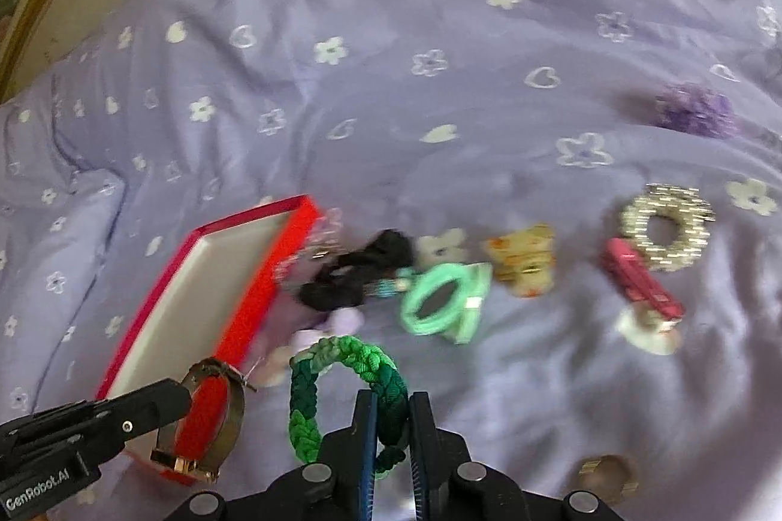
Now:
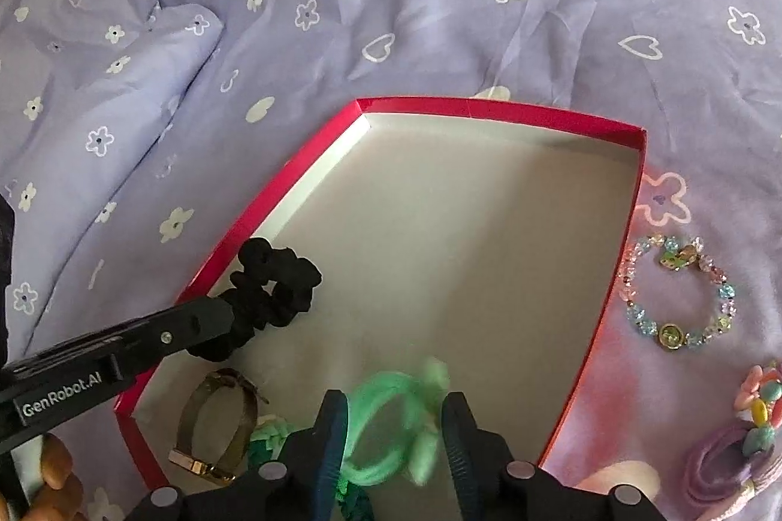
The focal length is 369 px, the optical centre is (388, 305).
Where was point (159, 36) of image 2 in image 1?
[82, 198]
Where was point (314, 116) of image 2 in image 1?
[181, 244]
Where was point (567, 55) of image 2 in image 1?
[300, 159]
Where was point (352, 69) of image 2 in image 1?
[199, 207]
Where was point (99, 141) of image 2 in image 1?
[56, 282]
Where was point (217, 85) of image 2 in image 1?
[127, 233]
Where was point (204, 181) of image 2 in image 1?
[127, 298]
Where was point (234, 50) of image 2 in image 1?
[134, 204]
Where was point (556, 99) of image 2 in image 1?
[290, 192]
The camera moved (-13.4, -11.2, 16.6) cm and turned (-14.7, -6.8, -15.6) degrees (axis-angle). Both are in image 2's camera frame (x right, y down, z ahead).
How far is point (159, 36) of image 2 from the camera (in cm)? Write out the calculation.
Same point in image 1: (82, 198)
Lens distortion: too large to triangulate
Depth by eye ~ 38.6 cm
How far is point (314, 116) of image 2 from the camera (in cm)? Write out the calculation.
Same point in image 1: (181, 244)
Lens distortion: too large to triangulate
Depth by eye ~ 30.0 cm
